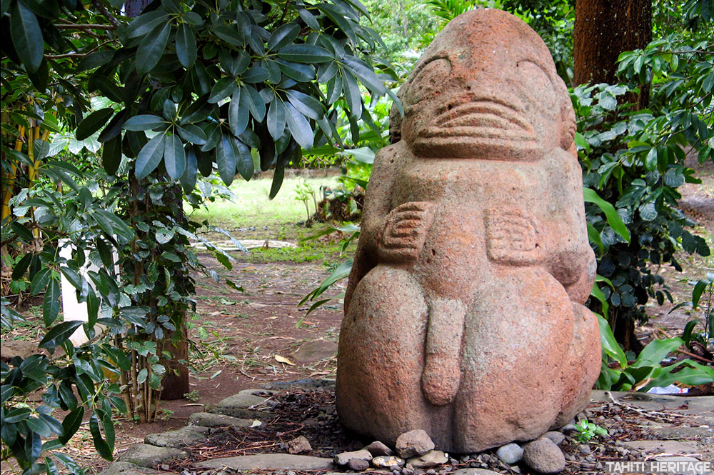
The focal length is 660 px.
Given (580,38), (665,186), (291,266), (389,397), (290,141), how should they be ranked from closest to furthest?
(290,141) < (389,397) < (665,186) < (580,38) < (291,266)

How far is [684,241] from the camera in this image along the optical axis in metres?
4.32

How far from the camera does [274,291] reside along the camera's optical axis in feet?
23.0

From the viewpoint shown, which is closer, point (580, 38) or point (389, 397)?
point (389, 397)

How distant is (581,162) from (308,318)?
116 inches

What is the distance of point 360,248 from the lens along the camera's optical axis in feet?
9.98

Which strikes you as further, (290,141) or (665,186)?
(665,186)

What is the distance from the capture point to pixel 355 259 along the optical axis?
3133mm

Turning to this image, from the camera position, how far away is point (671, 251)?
15.3ft

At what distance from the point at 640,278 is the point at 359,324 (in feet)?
8.99

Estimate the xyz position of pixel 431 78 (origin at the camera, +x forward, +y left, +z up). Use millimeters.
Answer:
(2930, -333, 707)

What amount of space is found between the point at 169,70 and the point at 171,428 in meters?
2.10

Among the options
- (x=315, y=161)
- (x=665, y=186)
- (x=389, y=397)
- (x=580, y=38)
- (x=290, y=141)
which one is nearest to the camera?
(x=290, y=141)

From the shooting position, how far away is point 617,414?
321cm

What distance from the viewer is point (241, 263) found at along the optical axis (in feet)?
27.5

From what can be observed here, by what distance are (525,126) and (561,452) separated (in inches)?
53.1

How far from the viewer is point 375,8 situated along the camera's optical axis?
12.4 meters

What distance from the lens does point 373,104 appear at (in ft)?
23.8

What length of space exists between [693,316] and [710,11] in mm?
3466

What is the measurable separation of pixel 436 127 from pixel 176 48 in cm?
127

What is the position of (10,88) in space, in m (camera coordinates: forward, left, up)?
(2.15, 1.14, 0.49)

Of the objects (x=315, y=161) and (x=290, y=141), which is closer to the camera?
(x=290, y=141)

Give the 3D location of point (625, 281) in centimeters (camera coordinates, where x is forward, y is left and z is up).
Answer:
(451, -184, -30)
